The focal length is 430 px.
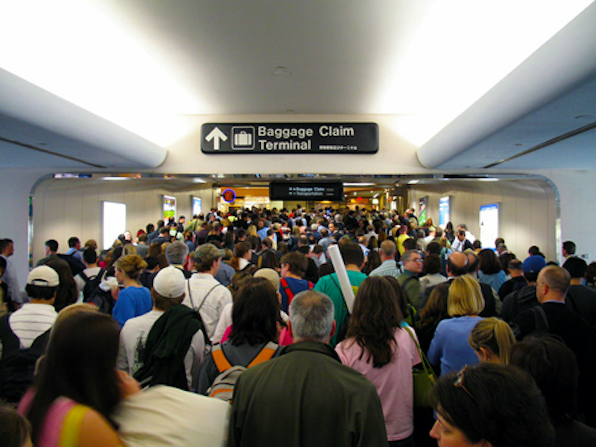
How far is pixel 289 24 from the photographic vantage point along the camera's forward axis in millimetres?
4020

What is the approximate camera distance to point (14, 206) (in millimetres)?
8375

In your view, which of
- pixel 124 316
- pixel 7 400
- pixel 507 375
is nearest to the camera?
pixel 507 375

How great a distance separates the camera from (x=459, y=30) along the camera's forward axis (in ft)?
14.3

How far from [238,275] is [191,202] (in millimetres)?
14664

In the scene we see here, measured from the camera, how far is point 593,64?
2824mm

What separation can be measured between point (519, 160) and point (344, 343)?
19.7ft

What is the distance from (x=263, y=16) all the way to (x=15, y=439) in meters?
3.70

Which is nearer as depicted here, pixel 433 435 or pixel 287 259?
pixel 433 435

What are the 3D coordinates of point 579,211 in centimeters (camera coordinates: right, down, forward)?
(546, -24, 833)

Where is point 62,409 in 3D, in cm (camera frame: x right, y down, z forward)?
(-69, 54, 126)

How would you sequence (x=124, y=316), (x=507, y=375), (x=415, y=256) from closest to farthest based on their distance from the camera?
(x=507, y=375) < (x=124, y=316) < (x=415, y=256)

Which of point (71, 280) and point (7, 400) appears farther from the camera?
point (71, 280)

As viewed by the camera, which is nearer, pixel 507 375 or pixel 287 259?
pixel 507 375

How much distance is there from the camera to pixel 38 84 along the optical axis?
4719 mm

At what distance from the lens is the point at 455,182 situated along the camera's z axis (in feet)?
43.7

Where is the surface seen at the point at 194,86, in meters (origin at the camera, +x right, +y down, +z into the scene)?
(-1.47, -1.94, 6.09)

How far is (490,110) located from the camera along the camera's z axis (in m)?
4.38

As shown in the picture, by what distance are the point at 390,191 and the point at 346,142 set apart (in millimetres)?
15593

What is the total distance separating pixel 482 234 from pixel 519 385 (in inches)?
462

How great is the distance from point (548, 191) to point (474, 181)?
1.89m

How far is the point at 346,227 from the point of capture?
1312 centimetres

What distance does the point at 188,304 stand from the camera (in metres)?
3.37
